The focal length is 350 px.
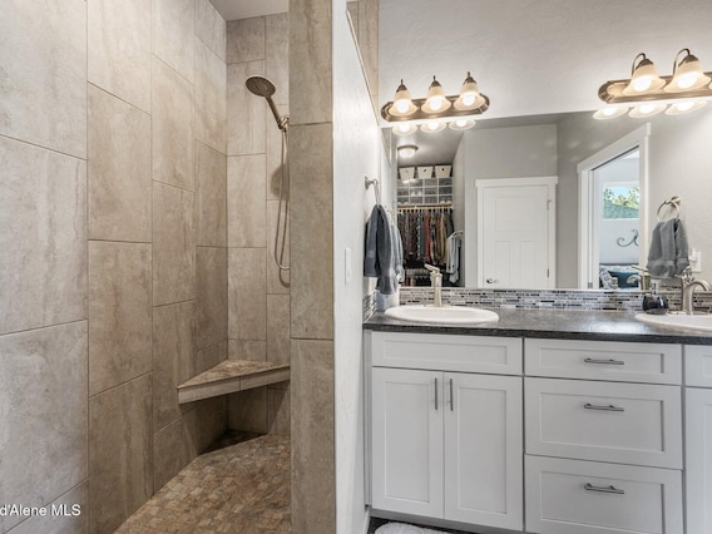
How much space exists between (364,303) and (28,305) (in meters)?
1.23

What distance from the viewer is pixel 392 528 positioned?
5.16 ft

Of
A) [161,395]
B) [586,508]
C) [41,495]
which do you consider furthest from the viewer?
[161,395]

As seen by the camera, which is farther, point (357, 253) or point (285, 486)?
point (285, 486)

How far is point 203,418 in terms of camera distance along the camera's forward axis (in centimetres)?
215

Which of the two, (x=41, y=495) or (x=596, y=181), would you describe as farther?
(x=596, y=181)

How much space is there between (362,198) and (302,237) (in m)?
0.63

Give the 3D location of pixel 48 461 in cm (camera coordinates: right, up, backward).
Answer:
(-106, -67, -120)

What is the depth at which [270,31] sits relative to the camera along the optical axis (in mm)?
2286

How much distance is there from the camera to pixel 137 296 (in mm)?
1615

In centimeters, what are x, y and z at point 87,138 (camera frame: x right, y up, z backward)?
(-105, 50, -136)

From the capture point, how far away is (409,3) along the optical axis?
206 cm

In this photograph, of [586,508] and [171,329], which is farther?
[171,329]

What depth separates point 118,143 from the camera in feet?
4.98

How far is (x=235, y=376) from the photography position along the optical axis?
2.07 metres

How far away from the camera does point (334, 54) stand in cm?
100

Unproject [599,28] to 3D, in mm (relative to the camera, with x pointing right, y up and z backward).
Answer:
(1308, 1283, -1893)

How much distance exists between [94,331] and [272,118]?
1.61 m

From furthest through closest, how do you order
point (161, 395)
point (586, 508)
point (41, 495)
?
point (161, 395) > point (586, 508) > point (41, 495)

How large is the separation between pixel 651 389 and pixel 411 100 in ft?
5.81

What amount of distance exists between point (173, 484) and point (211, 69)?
7.89 ft

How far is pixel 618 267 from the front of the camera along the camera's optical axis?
194 centimetres

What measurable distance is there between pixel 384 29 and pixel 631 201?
1.71 m
